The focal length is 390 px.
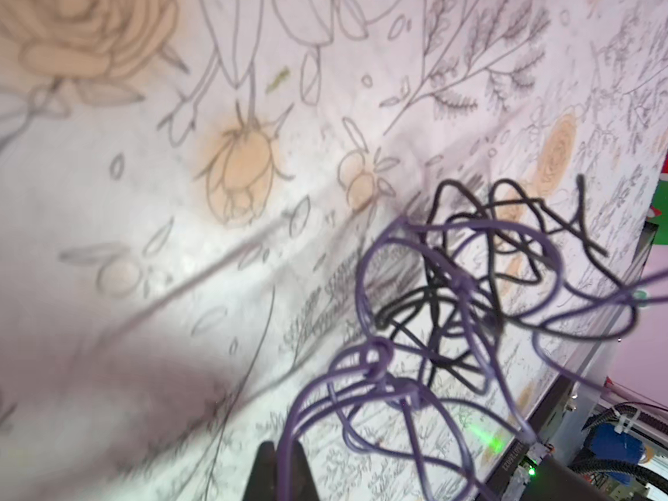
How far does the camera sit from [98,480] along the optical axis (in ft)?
0.257

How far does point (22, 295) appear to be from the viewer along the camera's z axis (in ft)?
0.185

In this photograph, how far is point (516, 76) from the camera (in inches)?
5.79

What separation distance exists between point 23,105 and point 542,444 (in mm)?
434

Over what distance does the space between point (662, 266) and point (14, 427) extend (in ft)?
2.080

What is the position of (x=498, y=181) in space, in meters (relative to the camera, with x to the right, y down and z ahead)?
(0.063, -0.026, 0.165)

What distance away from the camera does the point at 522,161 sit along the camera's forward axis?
176 mm

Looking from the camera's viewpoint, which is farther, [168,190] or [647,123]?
[647,123]

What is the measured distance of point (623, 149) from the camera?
0.285m

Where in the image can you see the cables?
(459, 287)

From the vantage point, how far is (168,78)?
0.062 metres

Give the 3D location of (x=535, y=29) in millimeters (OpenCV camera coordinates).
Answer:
(68, -72, 144)

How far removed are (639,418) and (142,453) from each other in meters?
0.750

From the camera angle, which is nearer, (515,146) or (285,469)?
(285,469)

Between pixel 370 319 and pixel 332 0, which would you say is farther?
pixel 370 319

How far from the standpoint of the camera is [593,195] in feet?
0.899

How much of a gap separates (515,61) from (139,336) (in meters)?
0.144

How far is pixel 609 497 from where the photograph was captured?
34.0cm
